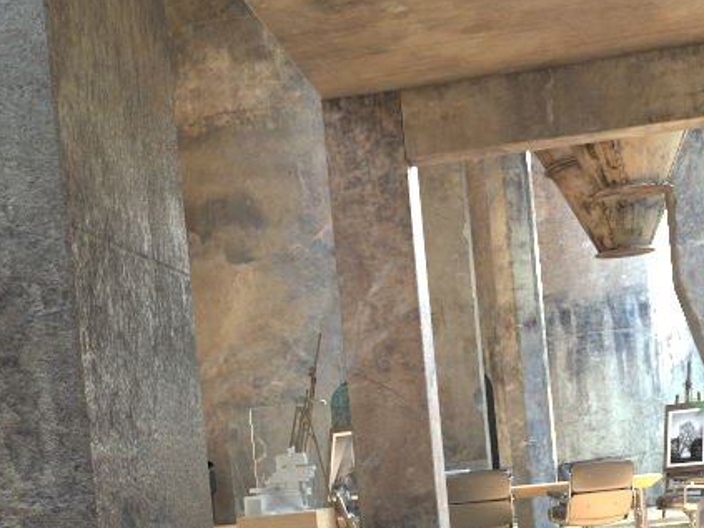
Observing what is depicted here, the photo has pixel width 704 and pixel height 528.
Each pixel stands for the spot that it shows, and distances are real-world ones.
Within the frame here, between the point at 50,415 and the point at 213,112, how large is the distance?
22.5 m

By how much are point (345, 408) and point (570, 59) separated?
15.1m

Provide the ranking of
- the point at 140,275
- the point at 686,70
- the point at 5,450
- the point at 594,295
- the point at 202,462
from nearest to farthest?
1. the point at 5,450
2. the point at 140,275
3. the point at 202,462
4. the point at 686,70
5. the point at 594,295

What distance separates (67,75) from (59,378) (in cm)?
79

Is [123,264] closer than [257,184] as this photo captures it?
Yes

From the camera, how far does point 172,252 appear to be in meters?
4.63

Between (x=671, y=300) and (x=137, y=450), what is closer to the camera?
(x=137, y=450)

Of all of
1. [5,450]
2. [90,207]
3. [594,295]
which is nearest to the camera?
[5,450]

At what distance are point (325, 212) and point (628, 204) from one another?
23.6 ft

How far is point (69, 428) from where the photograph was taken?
365cm

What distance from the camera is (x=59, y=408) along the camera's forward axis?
144 inches

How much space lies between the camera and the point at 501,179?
57.4ft

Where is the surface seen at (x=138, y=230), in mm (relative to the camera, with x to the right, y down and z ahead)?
(-620, -93, 4310)

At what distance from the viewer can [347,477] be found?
1660 centimetres

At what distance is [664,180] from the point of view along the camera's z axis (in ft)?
51.6

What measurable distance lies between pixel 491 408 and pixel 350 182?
46.5 ft

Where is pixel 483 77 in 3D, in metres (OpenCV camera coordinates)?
(0.98, -1.37, 11.45)

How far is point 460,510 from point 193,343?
8.77m

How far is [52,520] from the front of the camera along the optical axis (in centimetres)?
363

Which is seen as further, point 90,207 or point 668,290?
point 668,290

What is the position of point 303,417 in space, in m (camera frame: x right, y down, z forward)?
(-1.79, 5.66, 54.14)

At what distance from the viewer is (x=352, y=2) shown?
9416 mm

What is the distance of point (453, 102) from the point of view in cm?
1147
